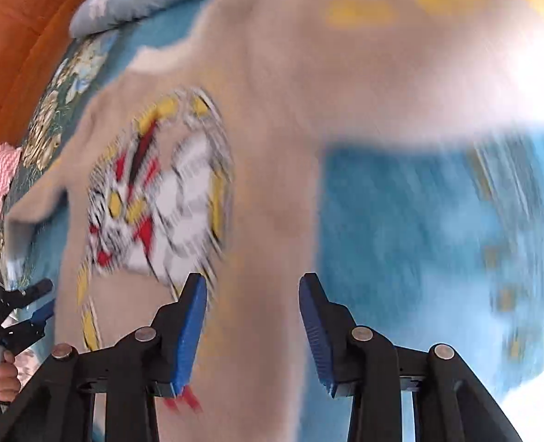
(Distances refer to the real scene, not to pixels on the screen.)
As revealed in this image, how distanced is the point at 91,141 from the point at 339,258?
312 millimetres

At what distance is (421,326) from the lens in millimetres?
125

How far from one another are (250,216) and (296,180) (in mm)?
35

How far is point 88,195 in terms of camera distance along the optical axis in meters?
0.266

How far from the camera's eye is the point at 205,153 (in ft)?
0.644

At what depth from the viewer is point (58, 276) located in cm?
29.1

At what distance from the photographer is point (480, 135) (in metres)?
0.129

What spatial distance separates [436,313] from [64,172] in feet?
1.366

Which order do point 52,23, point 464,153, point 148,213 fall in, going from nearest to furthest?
point 464,153, point 148,213, point 52,23

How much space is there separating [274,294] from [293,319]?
0.018 m

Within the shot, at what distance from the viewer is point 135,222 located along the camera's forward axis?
21.7 centimetres

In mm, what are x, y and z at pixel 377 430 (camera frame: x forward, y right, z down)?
(48, 25, 47)

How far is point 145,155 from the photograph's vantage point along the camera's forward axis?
0.229 m

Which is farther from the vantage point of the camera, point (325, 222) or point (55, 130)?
point (55, 130)

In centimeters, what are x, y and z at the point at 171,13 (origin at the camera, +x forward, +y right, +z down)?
(32.4, -14.6, -31.2)

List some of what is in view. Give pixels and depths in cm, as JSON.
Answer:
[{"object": "blanket", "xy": [437, 223], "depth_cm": 13.4}]

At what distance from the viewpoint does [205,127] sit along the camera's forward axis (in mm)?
202

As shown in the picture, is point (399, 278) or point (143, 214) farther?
point (143, 214)
